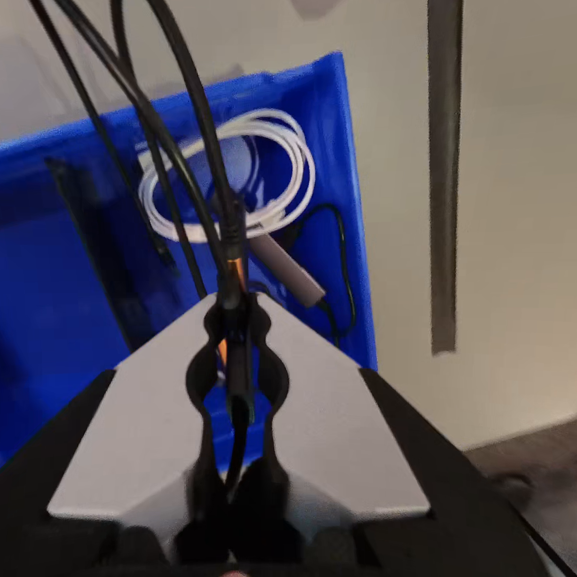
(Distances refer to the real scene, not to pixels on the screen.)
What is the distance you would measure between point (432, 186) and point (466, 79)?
0.071 m

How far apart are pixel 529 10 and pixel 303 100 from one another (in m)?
0.193

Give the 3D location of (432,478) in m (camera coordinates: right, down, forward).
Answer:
(0.025, 0.035, 0.069)

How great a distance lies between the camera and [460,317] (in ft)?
1.228

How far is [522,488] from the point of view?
4.905 feet

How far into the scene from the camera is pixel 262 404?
0.275 m

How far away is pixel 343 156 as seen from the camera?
0.660 ft

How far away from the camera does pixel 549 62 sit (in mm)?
319

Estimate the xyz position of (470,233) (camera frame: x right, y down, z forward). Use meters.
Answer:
(0.147, -0.040, 0.349)

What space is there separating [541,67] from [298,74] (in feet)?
0.734

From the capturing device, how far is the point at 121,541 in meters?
0.051

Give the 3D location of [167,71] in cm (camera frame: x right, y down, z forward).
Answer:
(-8.1, -13.6, 25.4)

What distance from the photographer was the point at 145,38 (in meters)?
0.246

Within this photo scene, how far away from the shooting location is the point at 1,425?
0.259 metres

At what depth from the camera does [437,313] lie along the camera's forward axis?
367 millimetres
